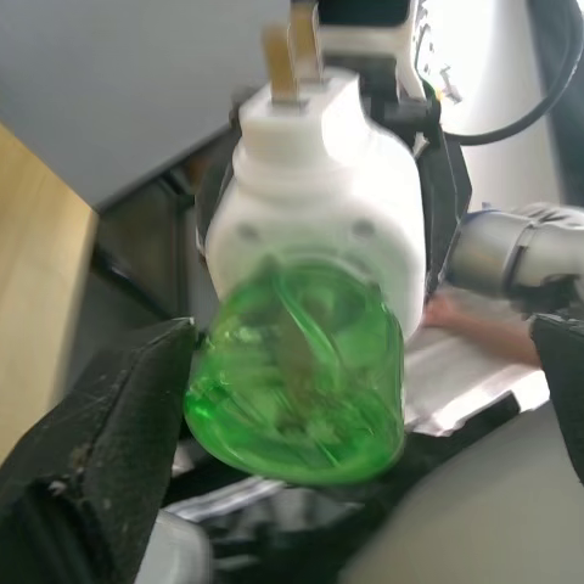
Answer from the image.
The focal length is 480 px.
Measured across, the green bottle at (295, 394) comes to 3.9 centimetres.
